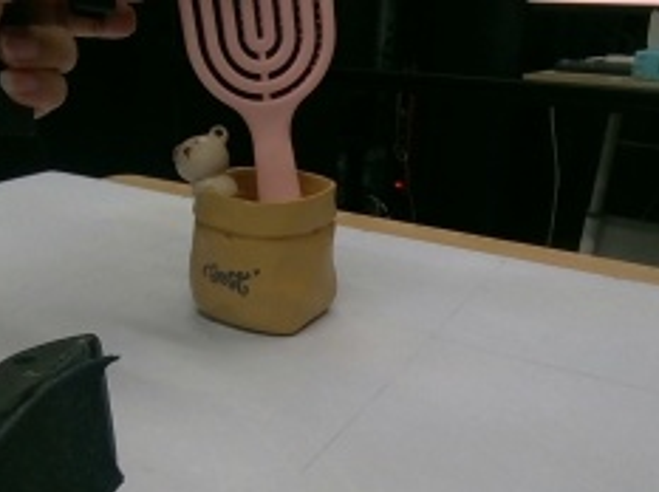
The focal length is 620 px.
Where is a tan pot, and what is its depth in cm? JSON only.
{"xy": [264, 272], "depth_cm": 32.2}
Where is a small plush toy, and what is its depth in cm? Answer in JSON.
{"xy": [202, 154], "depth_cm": 31.3}
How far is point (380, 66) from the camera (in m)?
1.995
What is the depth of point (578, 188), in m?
1.658
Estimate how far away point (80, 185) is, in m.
0.613
